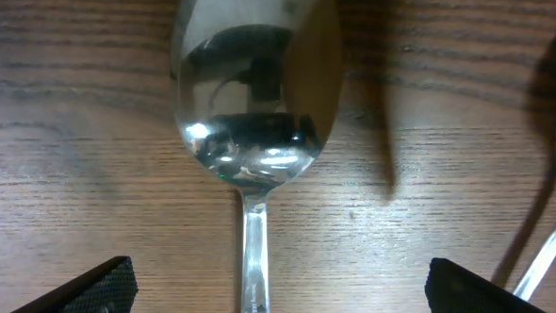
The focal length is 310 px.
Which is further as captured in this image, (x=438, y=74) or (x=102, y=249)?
(x=102, y=249)

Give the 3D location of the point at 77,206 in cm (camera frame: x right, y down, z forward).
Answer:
(-7.3, 1.8, 11.1)

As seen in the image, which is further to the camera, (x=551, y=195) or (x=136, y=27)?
(x=551, y=195)

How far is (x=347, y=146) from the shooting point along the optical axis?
99 mm

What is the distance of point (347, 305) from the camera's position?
14.0cm

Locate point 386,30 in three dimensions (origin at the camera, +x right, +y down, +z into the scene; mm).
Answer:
(29, -34, 82)

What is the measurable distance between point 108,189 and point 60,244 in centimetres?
3.9

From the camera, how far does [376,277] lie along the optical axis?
0.130 meters

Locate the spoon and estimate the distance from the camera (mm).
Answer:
(256, 96), 74 mm

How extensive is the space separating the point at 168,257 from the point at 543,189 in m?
0.143

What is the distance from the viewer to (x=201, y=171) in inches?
4.06

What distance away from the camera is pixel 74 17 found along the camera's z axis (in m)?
0.079

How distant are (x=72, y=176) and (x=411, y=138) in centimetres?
11.4

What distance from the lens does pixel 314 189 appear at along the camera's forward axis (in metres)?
0.107

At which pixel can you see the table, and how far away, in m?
(73,181), 0.105 m

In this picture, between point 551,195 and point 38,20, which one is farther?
point 551,195

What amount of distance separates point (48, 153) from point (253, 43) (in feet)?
0.259

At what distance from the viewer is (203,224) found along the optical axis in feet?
0.377

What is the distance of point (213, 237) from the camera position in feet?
0.388
